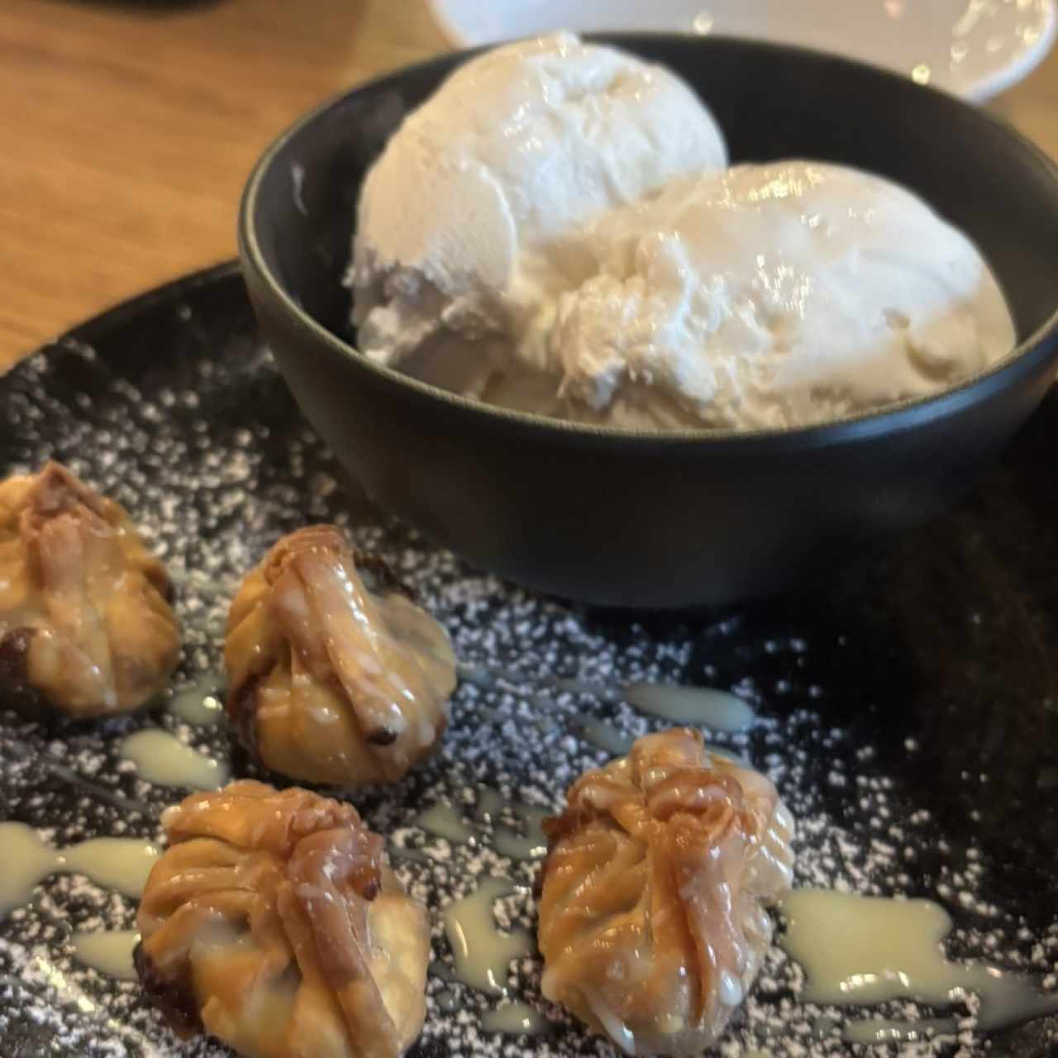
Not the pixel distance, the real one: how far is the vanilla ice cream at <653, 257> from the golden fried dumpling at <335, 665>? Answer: It comes to 6.5 cm.
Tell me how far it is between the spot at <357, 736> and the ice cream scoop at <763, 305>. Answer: About 7.4 cm.
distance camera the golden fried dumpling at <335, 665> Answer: About 22.2 cm from the camera.
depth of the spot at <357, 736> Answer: Approximately 21.9 cm.
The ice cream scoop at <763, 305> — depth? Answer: 23.4 cm from the camera.
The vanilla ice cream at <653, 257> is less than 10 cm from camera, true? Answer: no
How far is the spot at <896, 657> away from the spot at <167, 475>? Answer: That's roughly 10.7 cm.
